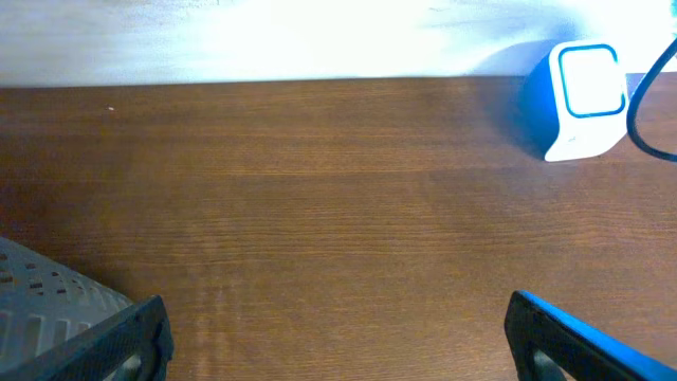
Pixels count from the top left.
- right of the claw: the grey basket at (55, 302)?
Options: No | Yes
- No
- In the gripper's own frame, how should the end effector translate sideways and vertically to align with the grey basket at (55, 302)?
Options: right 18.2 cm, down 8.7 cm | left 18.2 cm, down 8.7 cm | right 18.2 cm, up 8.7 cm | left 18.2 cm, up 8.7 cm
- left 18.2 cm, down 8.7 cm
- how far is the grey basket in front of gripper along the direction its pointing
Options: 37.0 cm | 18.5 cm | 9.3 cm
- 9.3 cm
